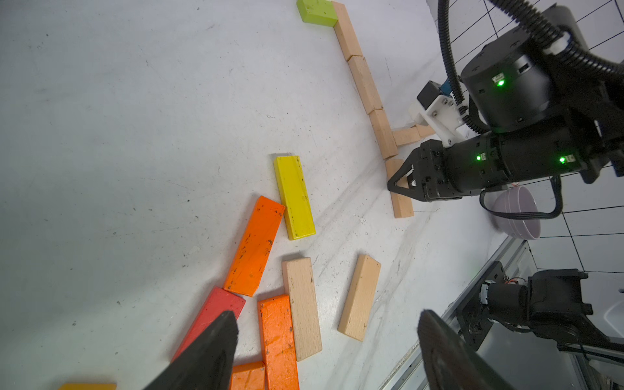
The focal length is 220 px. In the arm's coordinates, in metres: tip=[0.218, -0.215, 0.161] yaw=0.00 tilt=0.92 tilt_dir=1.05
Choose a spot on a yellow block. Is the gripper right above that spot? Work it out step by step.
Yellow block: at (289, 172)
Spot straight below the gripper: (245, 291)
Offset right in the image: about 0.036 m
Offset up in the image: about 0.116 m
Image right, in the arm's axes = (cos(yaw), sin(yaw)) = (cos(0.00), sin(0.00)) = (1.000, 0.000)
Image up, in the arm's axes = (-sin(yaw), cos(yaw)) = (0.000, 1.000)
Move = offset right * image right + offset up * image up = 0.036 * (1.000, 0.000) + 0.116 * (0.000, 1.000) = (0.036, 0.116) m
Target = tip + move = (0.218, -0.215) + (0.036, 0.116) = (0.254, -0.099) m
Distance to move = sqrt(0.036^2 + 0.116^2) = 0.121 m
Lined up (within 0.02 m)? 0.121 >= 0.02, so no
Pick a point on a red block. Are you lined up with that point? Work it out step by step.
Red block: at (222, 301)
Spot straight below the gripper: (245, 291)
Offset right in the image: about -0.019 m
Offset up in the image: about -0.006 m
Image right, in the arm's axes = (cos(yaw), sin(yaw)) = (cos(0.00), sin(0.00)) = (1.000, 0.000)
Image up, in the arm's axes = (-sin(yaw), cos(yaw)) = (0.000, 1.000)
Move = offset right * image right + offset up * image up = -0.019 * (1.000, 0.000) + (-0.006) * (0.000, 1.000) = (-0.019, -0.006) m
Target = tip + move = (0.218, -0.215) + (-0.019, -0.006) = (0.199, -0.221) m
Distance to move = sqrt((-0.019)^2 + (-0.006)^2) = 0.01992 m
Lined up (within 0.02 m)? 0.01992 < 0.02, so yes
